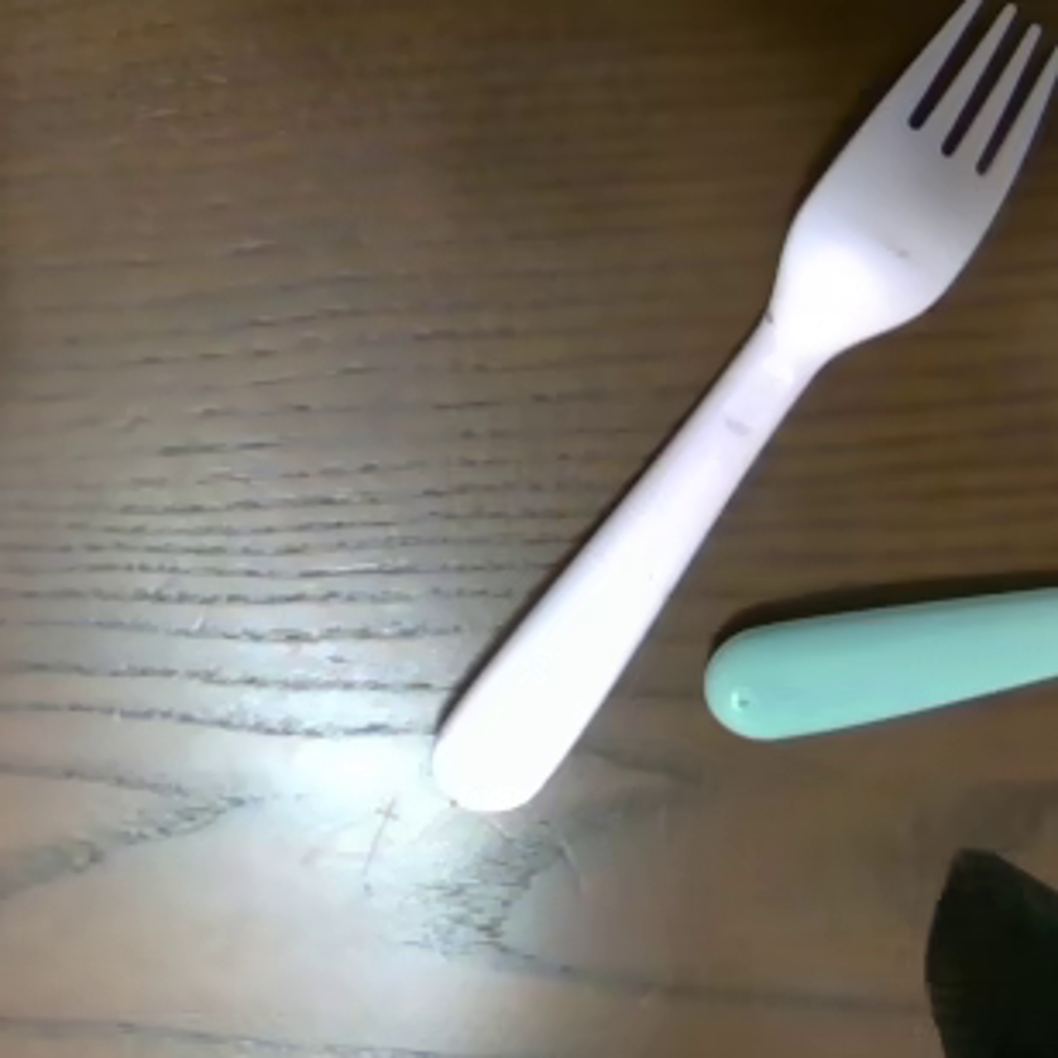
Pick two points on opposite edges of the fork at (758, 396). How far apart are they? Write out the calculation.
Real span ≈ 16.0 cm
Edges: (448, 796), (1038, 36)
Span in pixels = √((1038 - 448)² + (796 - 36)²) = 962 px
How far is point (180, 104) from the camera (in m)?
0.178
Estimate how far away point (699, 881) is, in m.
0.220
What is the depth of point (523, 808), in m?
0.217
